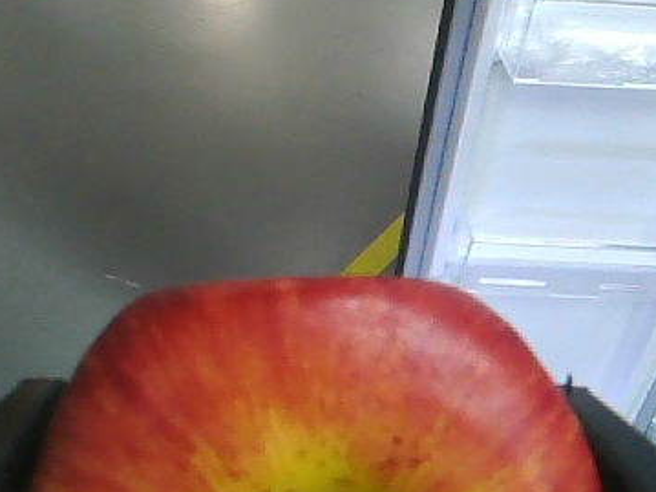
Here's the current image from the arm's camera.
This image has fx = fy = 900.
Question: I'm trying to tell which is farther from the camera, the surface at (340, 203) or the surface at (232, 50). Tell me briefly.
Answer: The surface at (232, 50) is the more distant one.

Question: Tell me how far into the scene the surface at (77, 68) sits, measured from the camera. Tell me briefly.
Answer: Close to 2.04 metres.

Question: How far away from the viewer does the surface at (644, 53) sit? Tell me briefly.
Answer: I'd estimate 0.80 metres.

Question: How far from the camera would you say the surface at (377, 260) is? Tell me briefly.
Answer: Somewhere near 1.65 metres.

